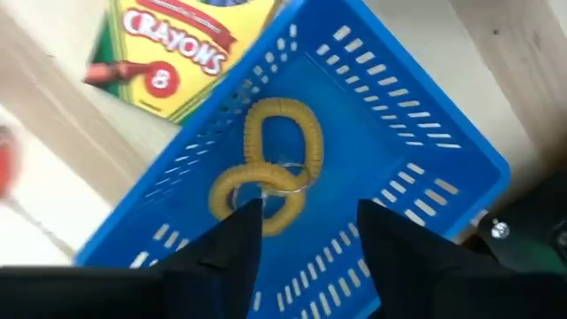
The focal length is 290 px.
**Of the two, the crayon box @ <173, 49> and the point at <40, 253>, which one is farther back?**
point at <40, 253>

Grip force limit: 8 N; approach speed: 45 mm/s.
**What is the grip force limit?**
The grip force limit is 8 N.

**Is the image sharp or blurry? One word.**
Blurry

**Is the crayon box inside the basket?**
No, it's outside it.

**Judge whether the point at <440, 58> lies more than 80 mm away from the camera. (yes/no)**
yes

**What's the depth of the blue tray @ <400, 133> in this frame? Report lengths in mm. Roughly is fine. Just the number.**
157

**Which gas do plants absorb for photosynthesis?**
Carbon dioxide

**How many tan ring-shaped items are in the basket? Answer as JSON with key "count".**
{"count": 2}

